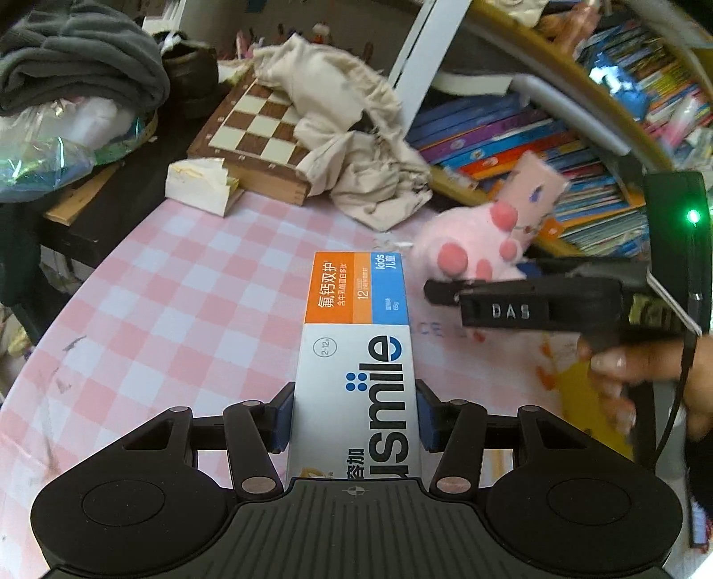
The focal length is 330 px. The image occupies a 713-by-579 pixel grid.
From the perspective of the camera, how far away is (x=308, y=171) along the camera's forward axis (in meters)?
0.298

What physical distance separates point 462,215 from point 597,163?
485 mm

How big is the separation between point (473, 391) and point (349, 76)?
1.341ft

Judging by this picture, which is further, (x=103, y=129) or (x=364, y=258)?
(x=103, y=129)

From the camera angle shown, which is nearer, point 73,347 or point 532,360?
point 73,347

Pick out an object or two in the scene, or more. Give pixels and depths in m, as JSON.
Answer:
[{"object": "chessboard", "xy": [259, 129], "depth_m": 0.331}, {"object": "counter", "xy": [187, 285], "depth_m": 0.244}, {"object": "toothpaste box", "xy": [357, 356], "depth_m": 0.146}]

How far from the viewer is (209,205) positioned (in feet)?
0.995

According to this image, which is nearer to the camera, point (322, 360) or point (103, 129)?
point (322, 360)

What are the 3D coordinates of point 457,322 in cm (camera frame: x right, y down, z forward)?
(10.4, 1.5, 33.5)

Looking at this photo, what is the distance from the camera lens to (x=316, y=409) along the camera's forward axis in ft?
0.426

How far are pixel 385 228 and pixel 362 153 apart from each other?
0.095 meters

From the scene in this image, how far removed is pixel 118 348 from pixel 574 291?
0.893 feet

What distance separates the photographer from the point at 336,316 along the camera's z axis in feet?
0.526

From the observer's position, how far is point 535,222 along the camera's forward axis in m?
0.405

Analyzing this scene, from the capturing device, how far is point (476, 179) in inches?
20.49

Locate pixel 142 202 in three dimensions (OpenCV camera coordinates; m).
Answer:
(-0.215, -0.105, 0.269)

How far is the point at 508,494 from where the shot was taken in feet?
0.175

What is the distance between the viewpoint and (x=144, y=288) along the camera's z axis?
8.87 inches
